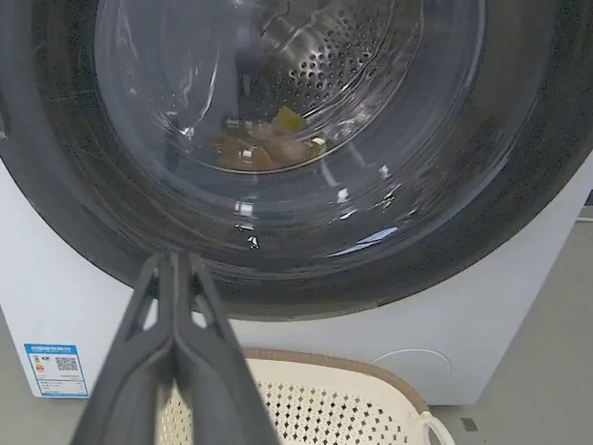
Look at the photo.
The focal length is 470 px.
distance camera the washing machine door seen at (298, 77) 44.0 cm
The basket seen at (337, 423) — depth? 60.4 cm
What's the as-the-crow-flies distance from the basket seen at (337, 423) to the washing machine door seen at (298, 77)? 42.0 cm
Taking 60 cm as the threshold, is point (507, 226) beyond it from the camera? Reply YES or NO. NO
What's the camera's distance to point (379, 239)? 46.7 cm
